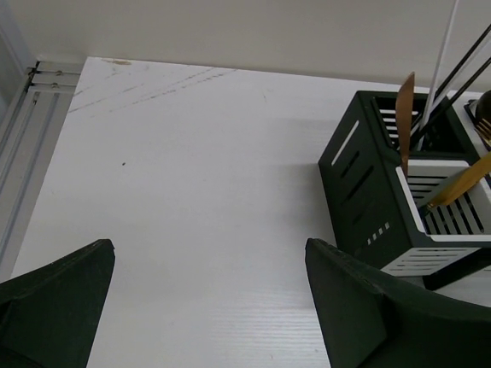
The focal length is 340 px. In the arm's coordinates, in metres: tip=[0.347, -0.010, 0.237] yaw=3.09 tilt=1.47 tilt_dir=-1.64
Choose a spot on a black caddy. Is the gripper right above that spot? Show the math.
Black caddy: at (363, 192)
Where the gripper would land: (194, 347)
Offset right in the picture ≈ 0.170 m
Offset up in the picture ≈ 0.137 m
Picture right, in the arm's axes = (cos(yaw), sin(yaw)) = (cos(3.09), sin(3.09)) = (-0.999, 0.052)
Picture up, in the arm's axes = (-sin(yaw), cos(yaw)) = (-0.052, -0.999)
Move = offset right × picture right + offset up × picture up = 0.170 × (-0.999, 0.052) + 0.137 × (-0.052, -0.999) = (-0.177, -0.128) m
Goal = tip + move = (0.347, -0.010) + (-0.177, -0.128) = (0.170, -0.138) m
Distance to move = √((-0.177)² + (-0.128)²) = 0.218 m
Lined up (within 0.02 m)? 0.218 ≥ 0.02, so no
